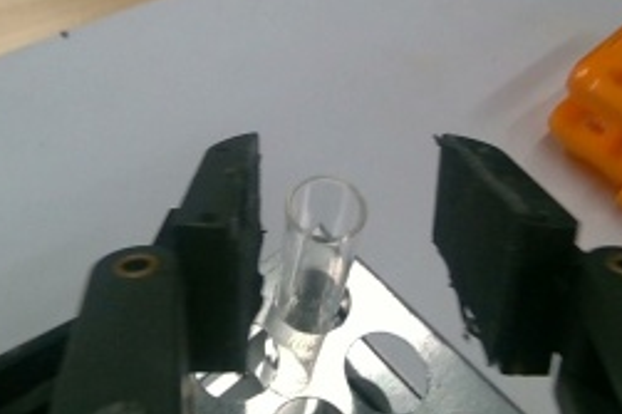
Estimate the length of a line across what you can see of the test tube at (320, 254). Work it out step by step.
Actual span ≈ 1.1 cm
Opposite edges: (284, 244), (351, 264)
Apparent span = √((351 − 284)² + (264 − 244)²) = 70 px
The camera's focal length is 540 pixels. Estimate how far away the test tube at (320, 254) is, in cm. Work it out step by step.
Depth = focal length × actual span ÷ apparent span = 540 × 1.1 ÷ 70 = 8.5 cm
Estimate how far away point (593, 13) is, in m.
0.37
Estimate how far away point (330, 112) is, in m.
0.28
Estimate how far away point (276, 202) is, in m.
0.24
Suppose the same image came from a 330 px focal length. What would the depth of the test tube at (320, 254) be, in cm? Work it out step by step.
Depth = focal length × actual span ÷ apparent span = 330 × 1.1 ÷ 70 = 5.2 cm
